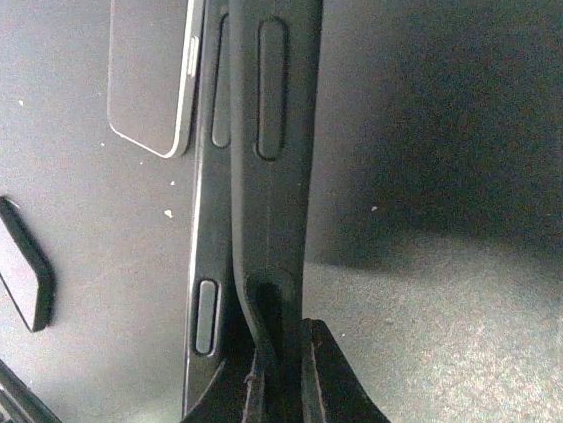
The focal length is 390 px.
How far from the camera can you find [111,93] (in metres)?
0.222

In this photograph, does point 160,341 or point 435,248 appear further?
point 160,341

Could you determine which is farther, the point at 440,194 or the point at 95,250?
the point at 95,250

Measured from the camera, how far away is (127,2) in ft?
0.648

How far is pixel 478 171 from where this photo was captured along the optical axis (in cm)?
11.2

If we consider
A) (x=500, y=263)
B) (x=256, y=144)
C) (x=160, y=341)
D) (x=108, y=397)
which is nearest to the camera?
(x=256, y=144)

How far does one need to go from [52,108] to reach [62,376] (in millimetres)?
251

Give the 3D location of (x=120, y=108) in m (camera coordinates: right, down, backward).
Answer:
(-0.091, -0.058, -0.218)

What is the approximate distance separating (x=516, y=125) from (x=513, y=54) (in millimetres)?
19

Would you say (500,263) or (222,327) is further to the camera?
(500,263)

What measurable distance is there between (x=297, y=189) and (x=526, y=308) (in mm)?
89

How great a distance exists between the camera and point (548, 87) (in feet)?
0.325

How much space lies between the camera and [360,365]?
5.82 inches

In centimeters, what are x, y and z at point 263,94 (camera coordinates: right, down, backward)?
(-0.2, -1.6, -5.2)

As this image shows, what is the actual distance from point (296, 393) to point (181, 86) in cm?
15.0

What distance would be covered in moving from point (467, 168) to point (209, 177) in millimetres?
81

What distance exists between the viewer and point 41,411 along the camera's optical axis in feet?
1.414

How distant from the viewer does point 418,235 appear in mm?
126

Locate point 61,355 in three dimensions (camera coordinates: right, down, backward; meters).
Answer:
(-0.206, 0.135, -0.359)

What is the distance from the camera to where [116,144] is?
23.9 centimetres

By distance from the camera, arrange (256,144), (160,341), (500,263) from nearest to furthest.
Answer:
1. (256,144)
2. (500,263)
3. (160,341)

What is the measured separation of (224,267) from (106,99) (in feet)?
0.689

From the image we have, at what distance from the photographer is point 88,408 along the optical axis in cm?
33.4
